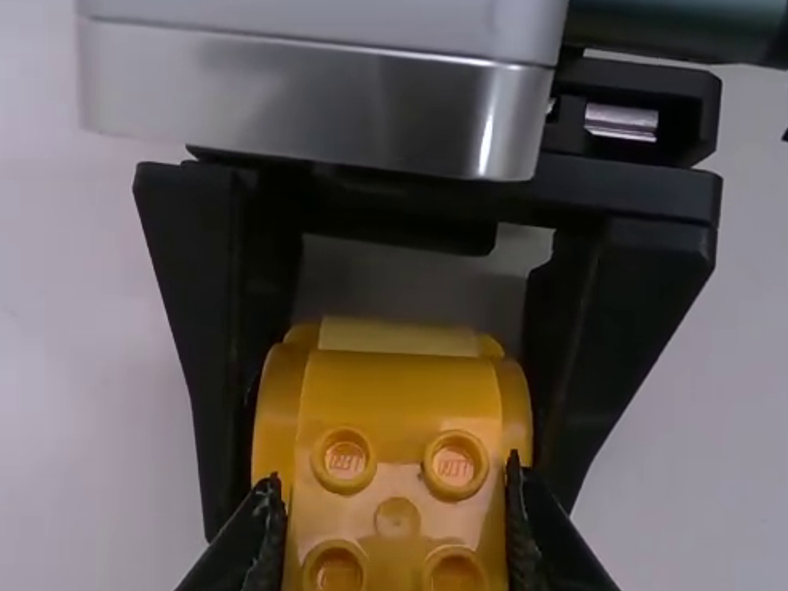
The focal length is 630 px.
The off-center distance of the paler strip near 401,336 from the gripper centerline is 0.6 cm to the right.
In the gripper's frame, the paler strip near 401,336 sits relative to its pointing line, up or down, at 1.5 cm up.
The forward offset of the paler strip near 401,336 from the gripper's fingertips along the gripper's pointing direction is 2.8 cm.
